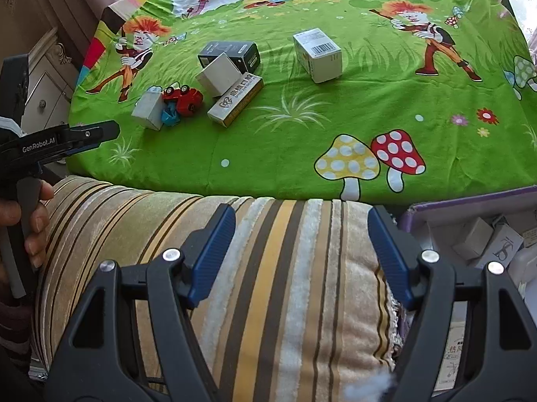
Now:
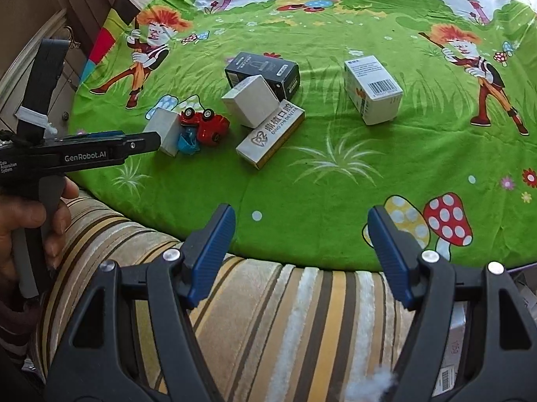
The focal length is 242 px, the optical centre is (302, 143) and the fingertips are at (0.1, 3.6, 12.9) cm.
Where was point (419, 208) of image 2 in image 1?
[366, 143]
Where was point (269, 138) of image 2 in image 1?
[233, 101]
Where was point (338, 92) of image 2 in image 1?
[292, 62]
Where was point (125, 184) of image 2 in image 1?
[118, 160]
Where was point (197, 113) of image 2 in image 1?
[176, 90]
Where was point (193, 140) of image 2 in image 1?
[173, 113]
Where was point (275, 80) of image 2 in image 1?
[237, 56]
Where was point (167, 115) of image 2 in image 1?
[151, 96]
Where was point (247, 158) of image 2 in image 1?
[215, 118]
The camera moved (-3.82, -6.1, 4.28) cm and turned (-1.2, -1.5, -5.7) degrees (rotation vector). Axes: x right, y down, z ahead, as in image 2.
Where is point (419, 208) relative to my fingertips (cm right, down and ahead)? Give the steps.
Same point in image 1: (366, 143)
Lens distortion: too large to triangulate
Depth by eye ≈ 20.7 cm
Right of the camera ≈ 11.3 cm
Down from the camera ≈ 6.3 cm
Offset = (right, down, depth) − fingertips = (11.3, 6.3, 20.7) − (0.1, 3.6, 12.9) = (11.2, 2.7, 7.8) cm
Is that point where the fingertips would close? no
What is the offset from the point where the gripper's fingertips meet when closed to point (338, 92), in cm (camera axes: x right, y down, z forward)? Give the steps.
Same point in image 1: (292, 62)
Lens distortion: too large to triangulate
Depth by eye ≈ 29.3 cm
Right of the camera ≈ 4.5 cm
Down from the camera ≈ -6.4 cm
Offset = (right, down, depth) − fingertips = (4.5, -6.4, 29.3) − (0.1, 3.6, 12.9) = (4.4, -10.0, 16.4) cm
Is that point where the fingertips would close? no
